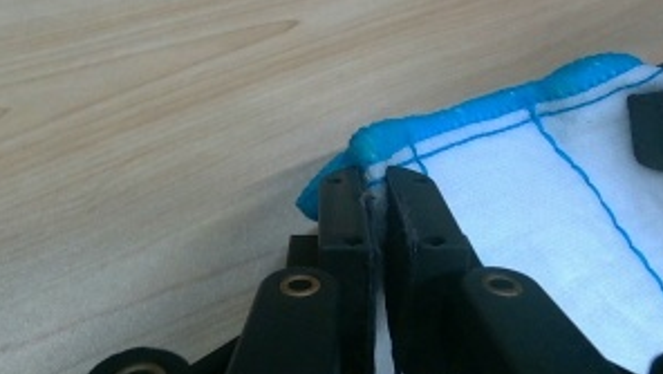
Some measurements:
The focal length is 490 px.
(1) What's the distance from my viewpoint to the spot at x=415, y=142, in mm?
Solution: Depth: 115mm.
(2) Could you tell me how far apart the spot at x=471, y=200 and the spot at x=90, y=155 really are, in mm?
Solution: 97mm
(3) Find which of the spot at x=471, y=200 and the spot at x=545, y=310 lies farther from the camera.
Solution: Looks like the spot at x=471, y=200.
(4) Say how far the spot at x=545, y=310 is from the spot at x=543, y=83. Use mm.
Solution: approx 87mm
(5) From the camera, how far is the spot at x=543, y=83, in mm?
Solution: 132mm, roughly.
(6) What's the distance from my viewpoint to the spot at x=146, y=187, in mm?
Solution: Roughly 125mm.
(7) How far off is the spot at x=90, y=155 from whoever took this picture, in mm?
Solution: 126mm, roughly.
